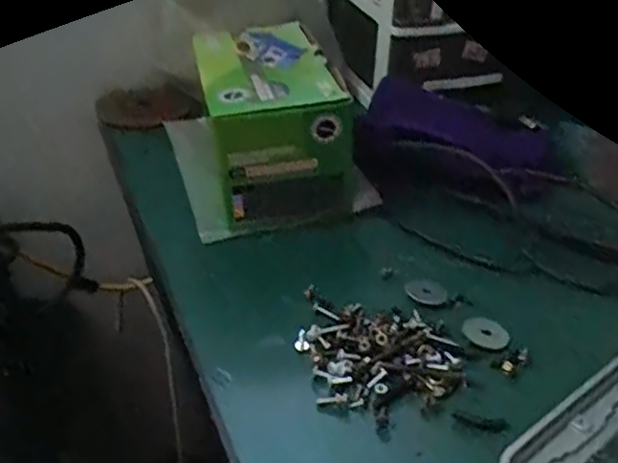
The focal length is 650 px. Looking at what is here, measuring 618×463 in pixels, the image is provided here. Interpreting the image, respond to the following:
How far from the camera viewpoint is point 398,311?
0.430 m

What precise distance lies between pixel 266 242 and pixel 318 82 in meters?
0.130

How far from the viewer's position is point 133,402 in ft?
3.578

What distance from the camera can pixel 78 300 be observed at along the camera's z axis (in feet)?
2.769

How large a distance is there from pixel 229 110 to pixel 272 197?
0.077 meters

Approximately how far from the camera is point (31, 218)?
0.632 meters

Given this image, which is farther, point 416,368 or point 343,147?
point 343,147

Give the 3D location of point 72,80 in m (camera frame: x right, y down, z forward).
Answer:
(-0.203, -0.129, 0.559)

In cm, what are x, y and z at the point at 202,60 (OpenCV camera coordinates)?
(-8.8, -14.1, 53.9)

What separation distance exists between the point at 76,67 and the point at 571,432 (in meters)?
0.464

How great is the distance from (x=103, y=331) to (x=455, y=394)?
676 millimetres

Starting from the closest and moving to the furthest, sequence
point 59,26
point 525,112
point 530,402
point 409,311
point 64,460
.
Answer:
point 530,402
point 409,311
point 59,26
point 525,112
point 64,460

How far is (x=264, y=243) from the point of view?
1.696 feet

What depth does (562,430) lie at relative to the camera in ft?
1.099

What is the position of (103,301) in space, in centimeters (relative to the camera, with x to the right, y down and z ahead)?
(-27.9, 9.5, 88.4)

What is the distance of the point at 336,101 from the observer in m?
0.469

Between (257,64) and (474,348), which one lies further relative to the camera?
(257,64)

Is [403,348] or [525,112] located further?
[525,112]

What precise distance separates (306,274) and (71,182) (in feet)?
1.083

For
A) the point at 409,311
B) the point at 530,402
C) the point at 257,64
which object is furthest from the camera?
the point at 257,64

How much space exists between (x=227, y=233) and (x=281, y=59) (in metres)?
0.152

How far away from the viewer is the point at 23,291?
0.759m

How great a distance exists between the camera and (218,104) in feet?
1.530
